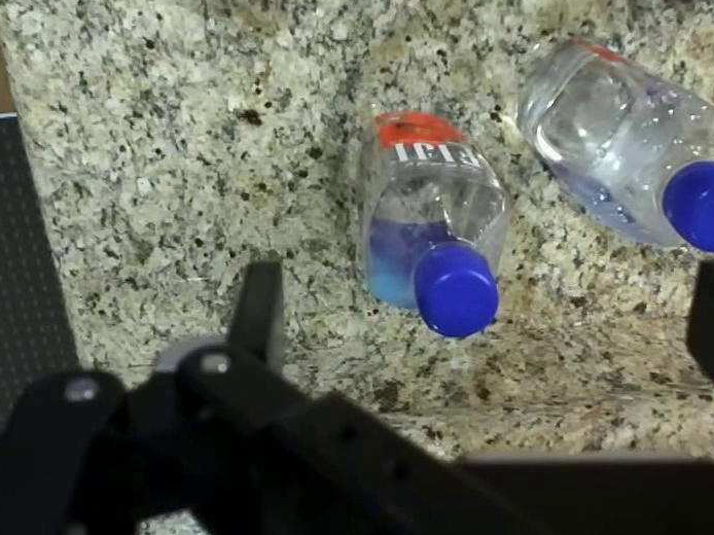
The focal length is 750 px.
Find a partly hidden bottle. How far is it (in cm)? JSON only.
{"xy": [435, 205], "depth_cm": 31.5}
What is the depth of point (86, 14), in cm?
40.9
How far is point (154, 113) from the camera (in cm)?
43.1
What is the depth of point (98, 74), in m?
0.42
